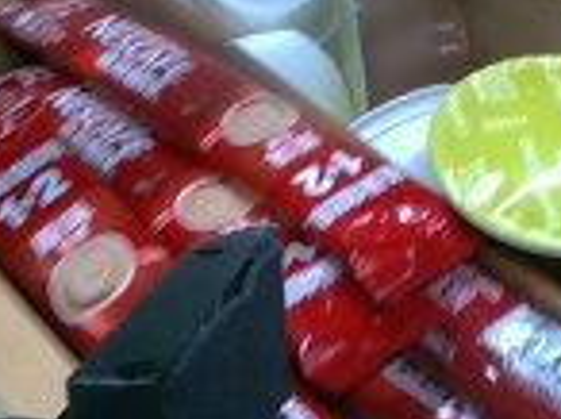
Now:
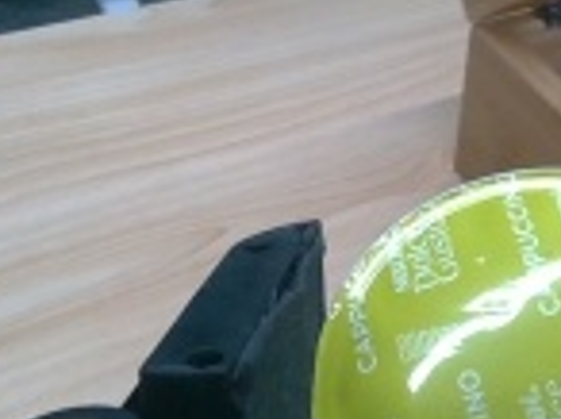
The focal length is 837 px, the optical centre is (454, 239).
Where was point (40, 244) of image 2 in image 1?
out of view
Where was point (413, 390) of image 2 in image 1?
out of view
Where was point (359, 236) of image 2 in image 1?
out of view
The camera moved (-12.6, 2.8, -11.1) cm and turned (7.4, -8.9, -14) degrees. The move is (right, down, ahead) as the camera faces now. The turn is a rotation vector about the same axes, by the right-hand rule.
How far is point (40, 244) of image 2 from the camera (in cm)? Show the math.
Match in image 1: out of view, so can't triangulate
Depth ≈ 31.9 cm
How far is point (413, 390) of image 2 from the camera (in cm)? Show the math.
Match in image 1: out of view, so can't triangulate
Depth ≈ 7.8 cm
